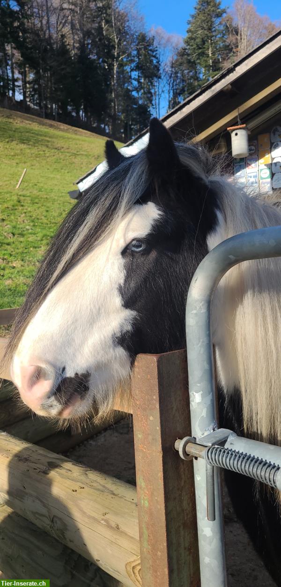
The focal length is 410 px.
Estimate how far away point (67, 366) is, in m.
0.692
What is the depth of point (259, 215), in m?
0.800
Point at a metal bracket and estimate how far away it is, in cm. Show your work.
Location: (193, 452)
Opposite edges: (202, 436), (210, 521)
Size in the image = sqrt((210 - 202)^2 + (521 - 436)^2) = 85 px
Actual size: about 12.0 cm
Distance from the camera = focal length * actual size / size in the image = 410 * 12.0 / 85 = 57.9 cm
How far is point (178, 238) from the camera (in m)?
0.758
